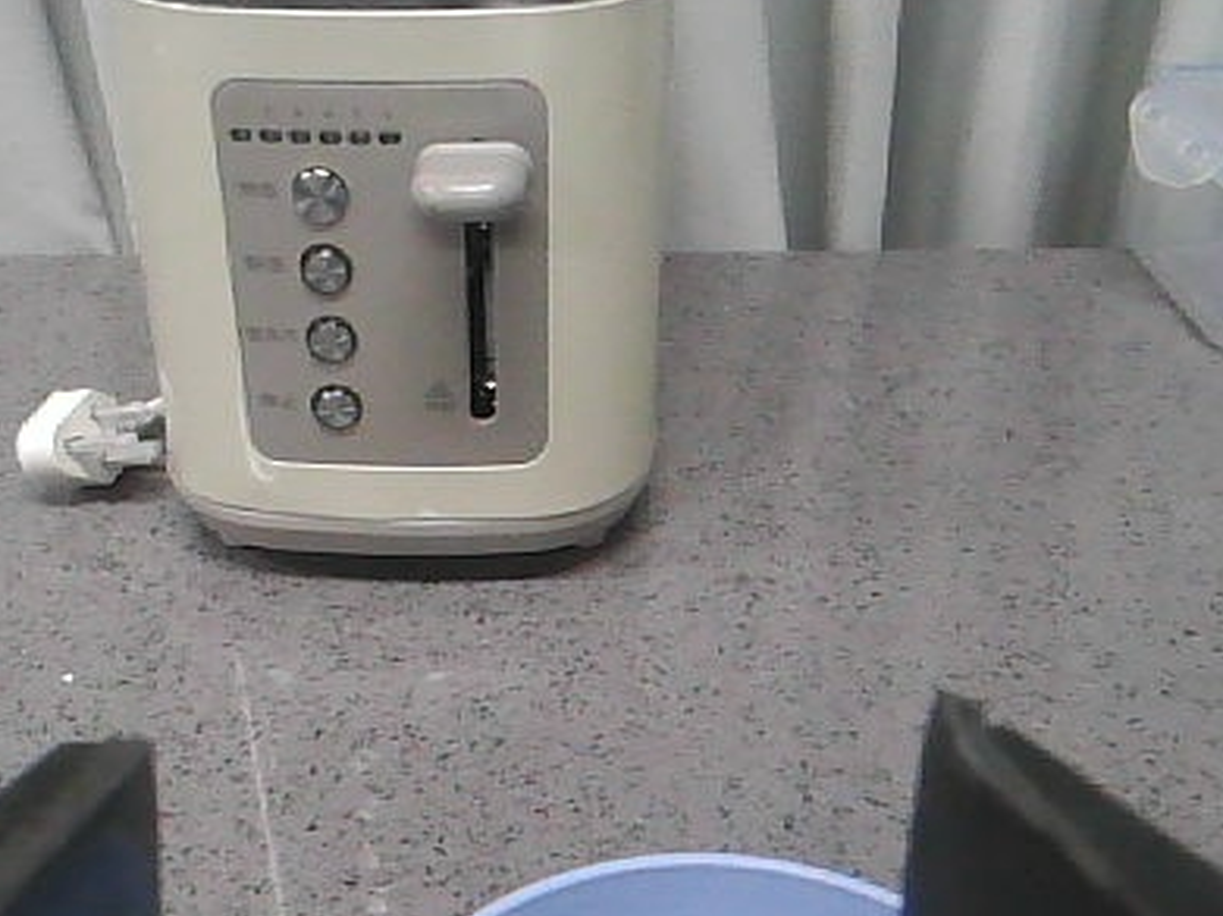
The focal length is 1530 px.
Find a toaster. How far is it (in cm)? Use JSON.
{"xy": [387, 32], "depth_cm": 36.9}
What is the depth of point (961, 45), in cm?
66.1
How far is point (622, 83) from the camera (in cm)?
38.6
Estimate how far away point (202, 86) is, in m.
0.380
